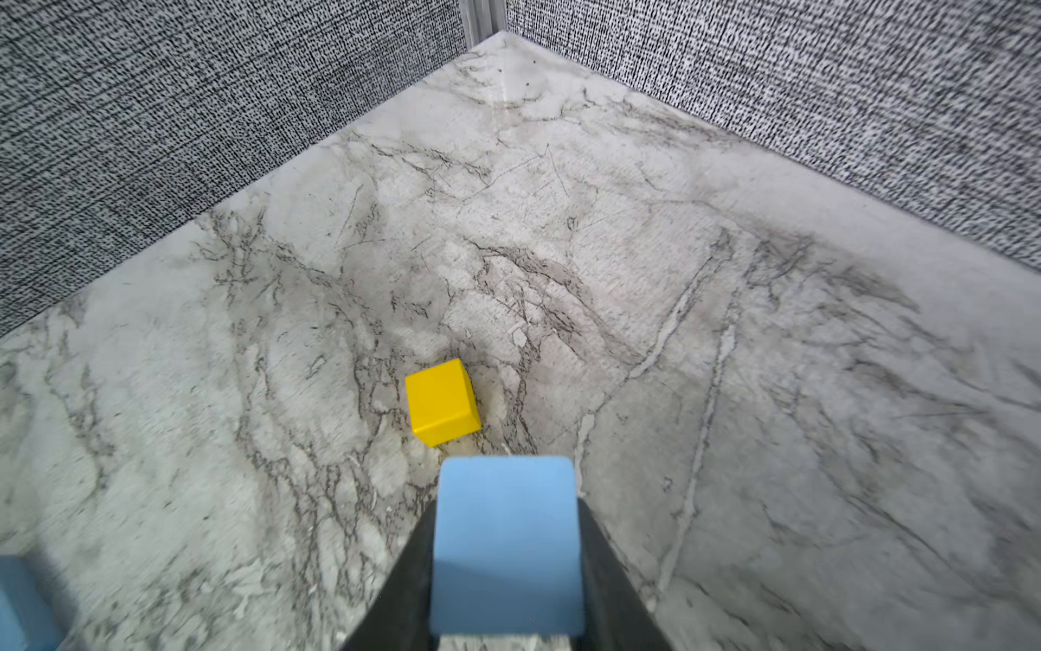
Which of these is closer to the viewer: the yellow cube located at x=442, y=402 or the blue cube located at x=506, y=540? The blue cube
